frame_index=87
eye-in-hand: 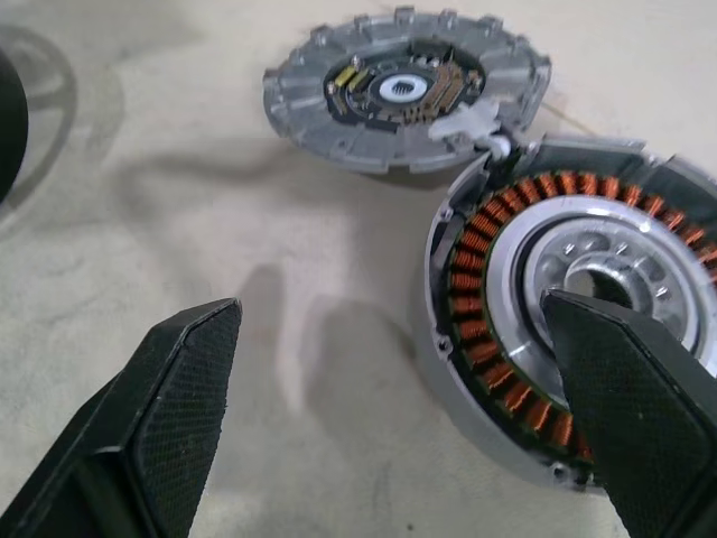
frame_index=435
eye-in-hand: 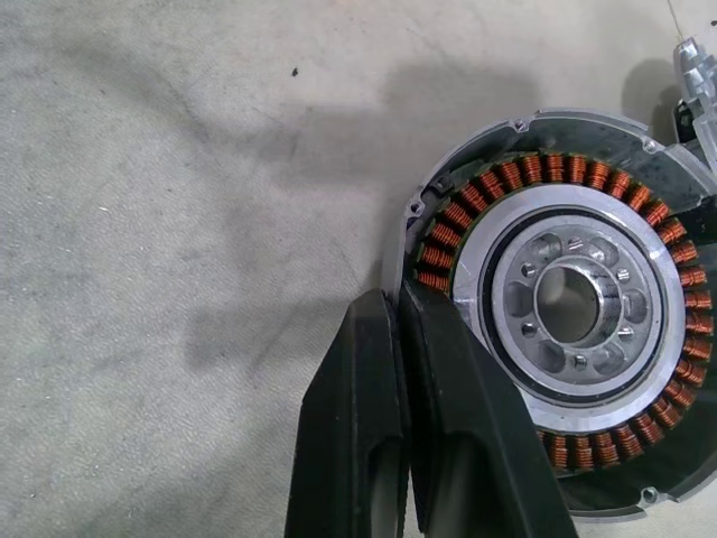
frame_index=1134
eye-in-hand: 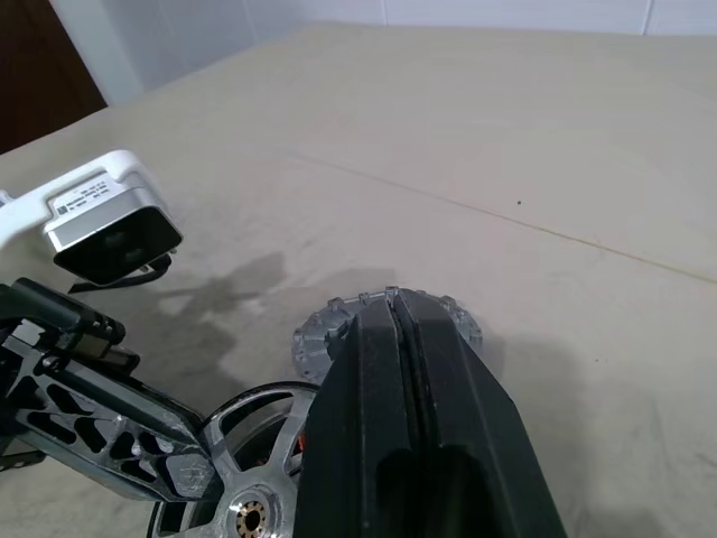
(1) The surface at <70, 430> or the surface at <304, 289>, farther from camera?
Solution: The surface at <304, 289>.
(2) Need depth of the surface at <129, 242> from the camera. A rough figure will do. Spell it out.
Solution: Sixteen centimetres.
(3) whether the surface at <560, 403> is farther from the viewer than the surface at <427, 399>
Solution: Yes.
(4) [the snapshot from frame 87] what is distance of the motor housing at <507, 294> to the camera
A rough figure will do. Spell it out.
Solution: Twelve centimetres.
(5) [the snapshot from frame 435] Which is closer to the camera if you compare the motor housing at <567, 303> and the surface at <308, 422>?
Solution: The surface at <308, 422>.
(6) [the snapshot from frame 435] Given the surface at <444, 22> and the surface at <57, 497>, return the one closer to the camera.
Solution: The surface at <57, 497>.
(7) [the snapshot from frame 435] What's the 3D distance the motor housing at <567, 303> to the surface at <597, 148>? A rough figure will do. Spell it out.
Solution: Five centimetres.
